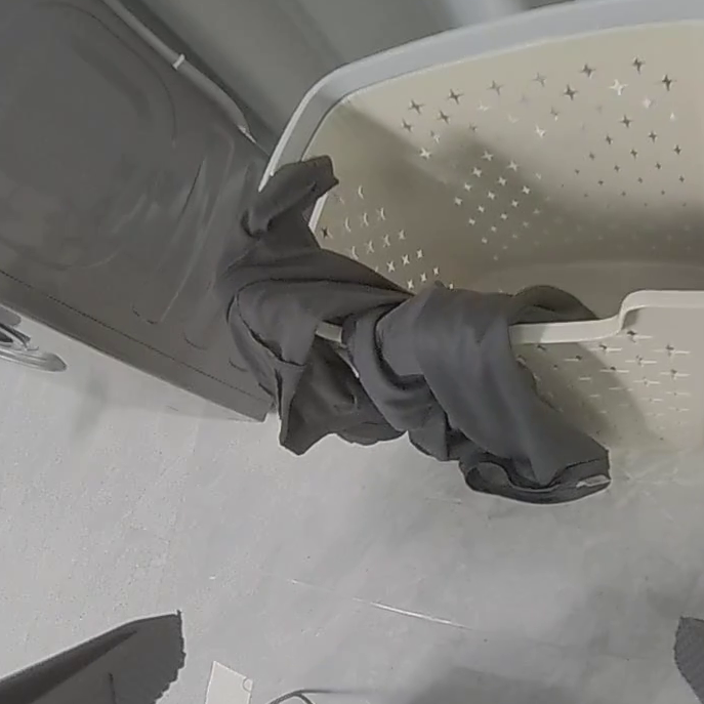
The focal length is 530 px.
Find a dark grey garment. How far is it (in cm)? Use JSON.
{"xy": [426, 366], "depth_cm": 32.7}
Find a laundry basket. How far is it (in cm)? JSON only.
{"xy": [611, 153], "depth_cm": 46.9}
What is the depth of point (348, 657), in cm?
61.4
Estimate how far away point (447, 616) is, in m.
0.578
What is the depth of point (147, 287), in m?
0.618
